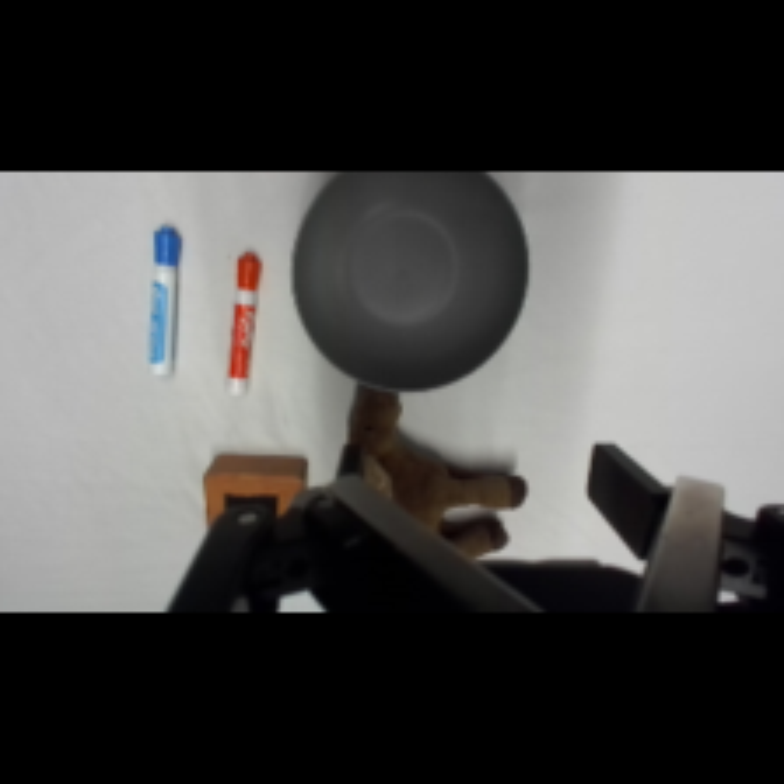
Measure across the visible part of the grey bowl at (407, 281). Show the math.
Actual size ~ 17.7 cm
Opposite edges: (295, 281), (526, 281)
Size in pixels = 526 - 295 = 231 px
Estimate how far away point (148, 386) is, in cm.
39.0
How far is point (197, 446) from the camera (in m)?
0.414
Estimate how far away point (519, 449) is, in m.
0.442
